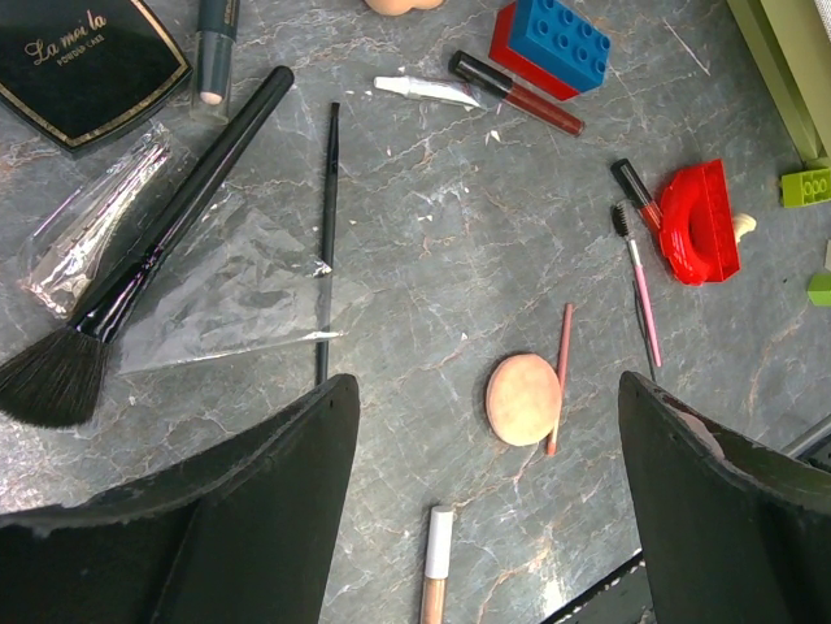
[request] Suppose two copies of the pink wand near (616,211) slid sideways at the same speed in opposite directions. Which way, right or left, is the one that exits the photo first going?
[reply] right
[request] Suppose a cable pulls the big black brush near (42,386) and the pink wand near (616,211) toward the lens at the same speed. Does the big black brush near (42,386) arrive first?
[reply] yes
[request] To keep the pink wand near (616,211) in view, which half of the photo should you cover, the left or right?
[reply] left
[request] Poking the big black brush near (42,386) so it moves toward the image's vertical centre line: left or right side?
[reply] left
[request] If you covered the half of the photo that doesn't show the big black brush near (42,386), which half would stay visible, right or left?
[reply] left
